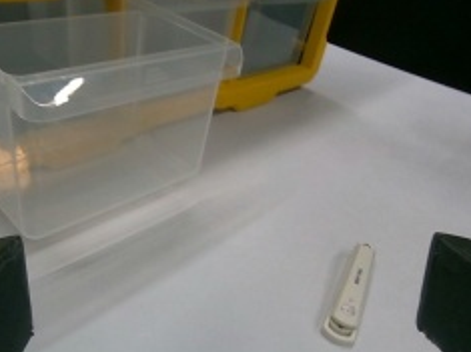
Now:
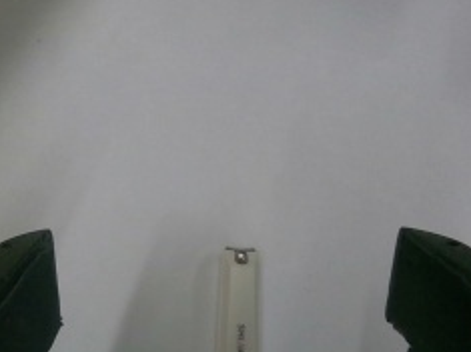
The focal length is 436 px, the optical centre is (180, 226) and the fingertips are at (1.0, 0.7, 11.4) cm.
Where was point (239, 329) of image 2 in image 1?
[359, 270]
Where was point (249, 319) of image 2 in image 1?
[365, 268]
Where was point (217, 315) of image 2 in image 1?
[344, 266]
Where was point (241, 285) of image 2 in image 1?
[365, 253]
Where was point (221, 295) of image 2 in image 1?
[350, 259]
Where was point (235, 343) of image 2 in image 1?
[355, 275]
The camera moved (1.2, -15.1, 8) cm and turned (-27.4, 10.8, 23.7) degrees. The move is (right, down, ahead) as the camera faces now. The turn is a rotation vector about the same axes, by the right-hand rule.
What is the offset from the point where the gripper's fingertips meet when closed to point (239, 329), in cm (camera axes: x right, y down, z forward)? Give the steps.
Match in image 1: (359, 270)
Lens distortion: small
With the camera's turn undone = (359, 270) rotated by (27.4, -10.8, -23.7) degrees = (241, -3)
Shift in y = -3 - 329 = -332 px
Pixels from centre = -3 - 226 = -229 px
Depth = (focal length * move down - pixels from centre * move ahead) / shift = (436 * (-15.1) - (-229) * 8) / (-332) = (-6583.6 - (-1832)) / (-332) = -4751.6 / (-332) = 14.3 cm
Right of the camera = (x - centre x) * depth / focal length = (239 - 180) * 14.3 / 436 = 1.9 cm
Down from the camera = (y - centre y) * depth / focal length = (329 - 226) * 14.3 / 436 = 3.4 cm
Offset = (right, down, depth) - fingertips = (1.9, 3.4, 14.3) - (1.0, 0.7, 11.4) = (0.9, 2.7, 2.9) cm
If I closed now, would that point be between the fingertips? no
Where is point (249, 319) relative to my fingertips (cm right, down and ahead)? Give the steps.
Match in image 1: (365, 268)
Lens distortion: small
With the camera's turn undone = (365, 268) rotated by (27.4, -10.8, -23.7) degrees = (246, -8)
Shift in y = -8 - 319 = -327 px
Pixels from centre = -8 - 226 = -234 px
Depth = (focal length * move down - pixels from centre * move ahead) / shift = (436 * (-15.1) - (-234) * 8) / (-327) = (-6583.6 - (-1872)) / (-327) = -4711.6 / (-327) = 14.4 cm
Right of the camera = (x - centre x) * depth / focal length = (249 - 180) * 14.4 / 436 = 2.3 cm
Down from the camera = (y - centre y) * depth / focal length = (319 - 226) * 14.4 / 436 = 3.1 cm
Offset = (right, down, depth) - fingertips = (2.3, 3.1, 14.4) - (1.0, 0.7, 11.4) = (1.3, 2.4, 3.0) cm
If I closed now, would that point be between the fingertips? no
